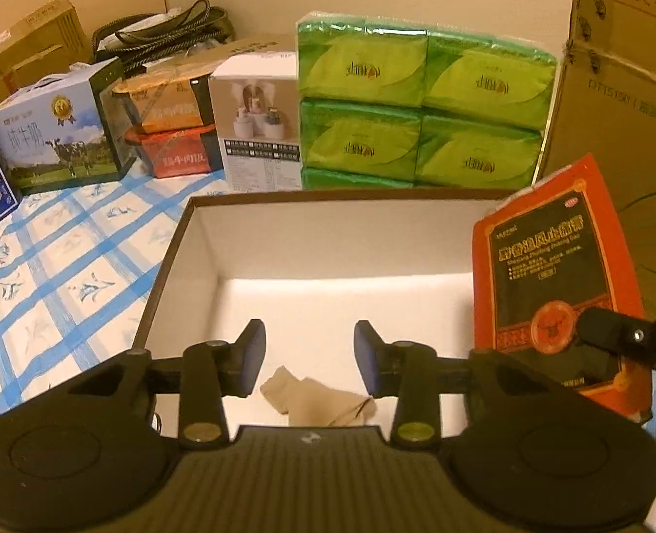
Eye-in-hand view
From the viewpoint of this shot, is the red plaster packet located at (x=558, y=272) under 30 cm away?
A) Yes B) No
A)
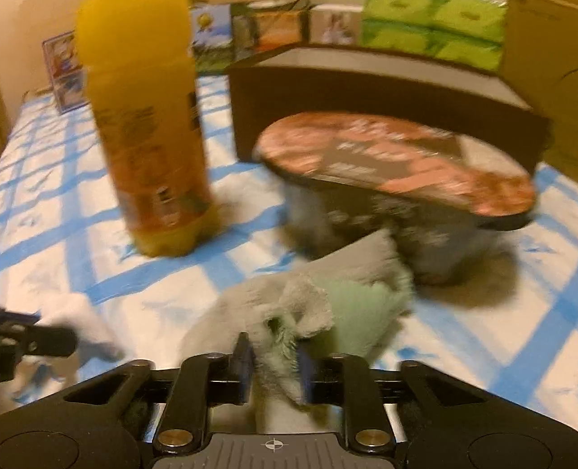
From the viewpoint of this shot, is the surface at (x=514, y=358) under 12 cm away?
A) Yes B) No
B)
